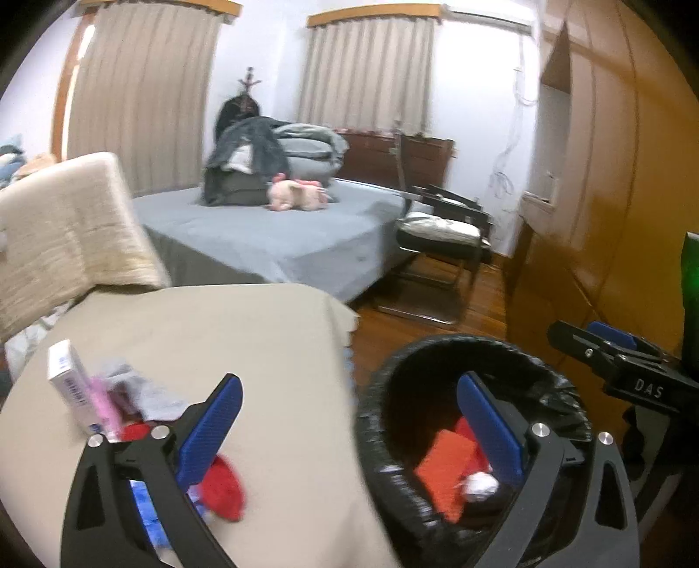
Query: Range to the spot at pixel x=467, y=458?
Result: 32.2 cm
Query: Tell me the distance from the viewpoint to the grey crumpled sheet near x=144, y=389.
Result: 19.3 cm
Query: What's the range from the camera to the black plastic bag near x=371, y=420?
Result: 25.7 cm
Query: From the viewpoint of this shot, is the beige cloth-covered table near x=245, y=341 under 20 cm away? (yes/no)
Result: no
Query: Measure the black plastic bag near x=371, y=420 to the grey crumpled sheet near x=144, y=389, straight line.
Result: 23.5 cm
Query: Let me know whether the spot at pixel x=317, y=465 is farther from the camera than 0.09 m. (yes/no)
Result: yes
